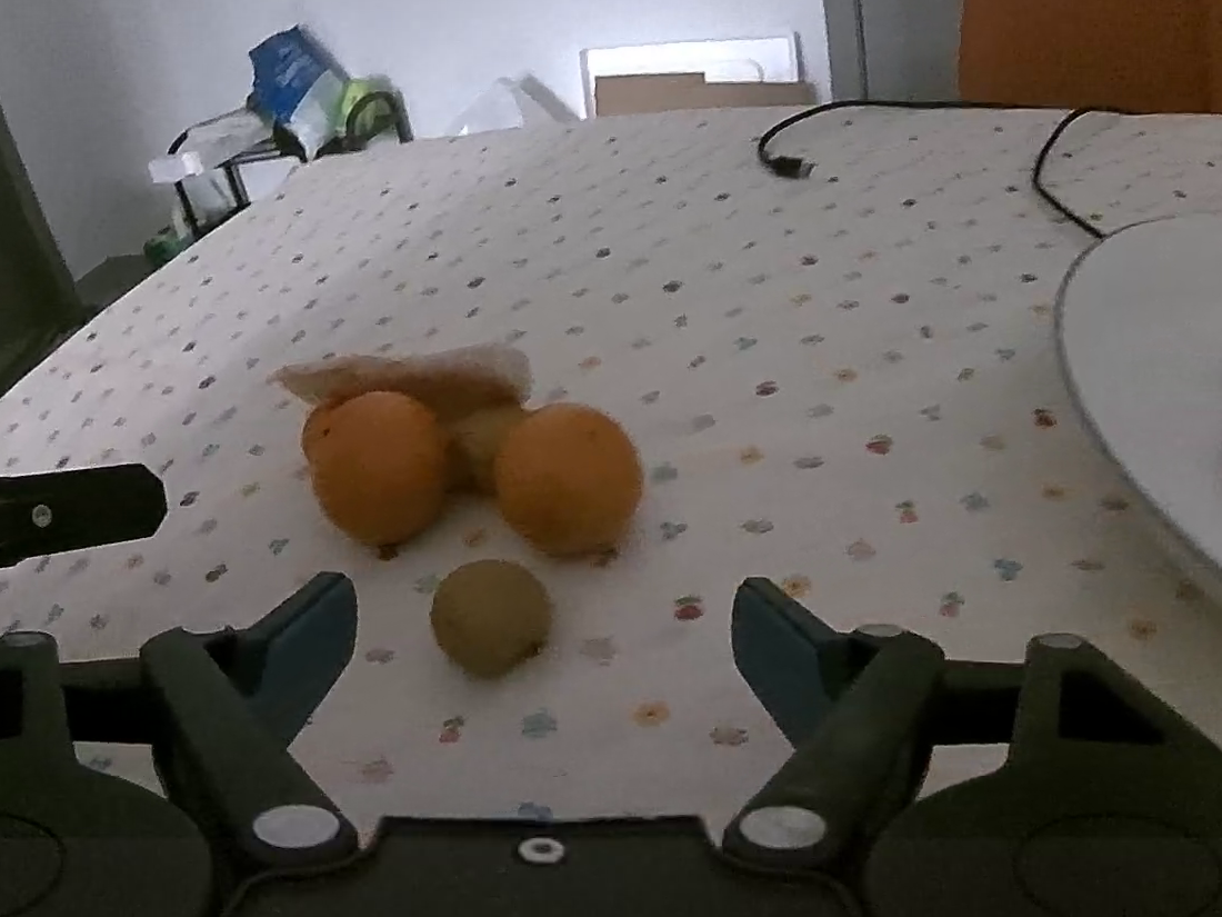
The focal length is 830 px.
What's the grasp width for the small green-brown fruit? Give it in mm. 28
What's the z-distance of the orange chair from the camera? Give it in mm. 477
Distance of the white plate from the lens? Give it in mm. 182
the depth at the small green-brown fruit? Give it in mm. 181
